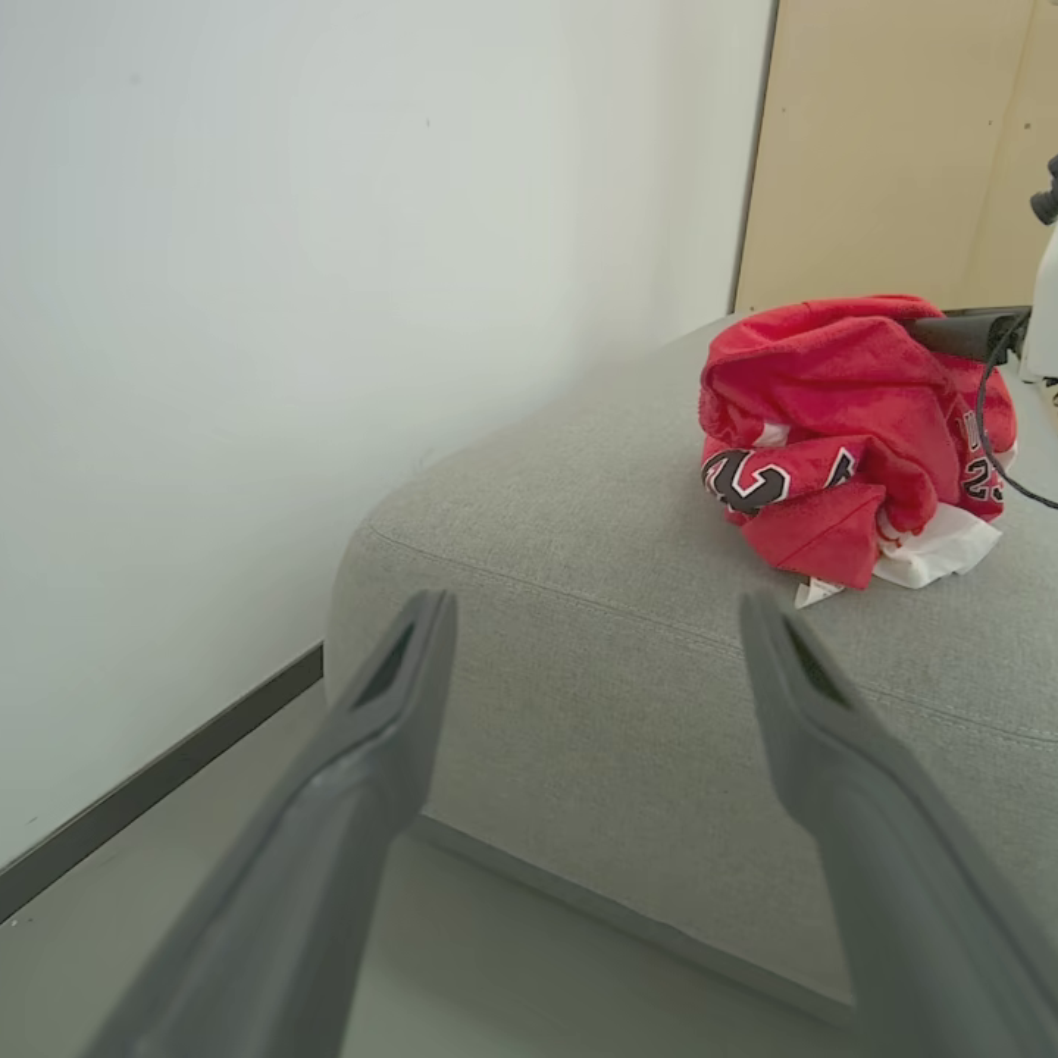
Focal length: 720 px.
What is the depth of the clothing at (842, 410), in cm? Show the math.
Actual span ≈ 17.5 cm
Endpoints: (828, 302), (866, 586)
Apparent span = √((866 - 828)² + (586 - 302)²) = 287 px
Distance from the camera = focal length · actual span / apparent span = 720 · 17.5 / 287 = 43.9 cm
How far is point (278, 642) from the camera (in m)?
0.850
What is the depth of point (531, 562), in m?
0.499
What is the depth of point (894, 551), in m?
0.454
